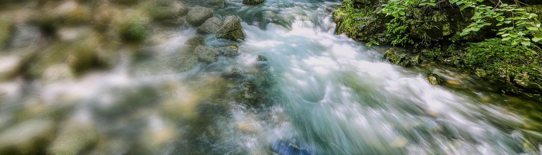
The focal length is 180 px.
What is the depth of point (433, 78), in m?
3.891
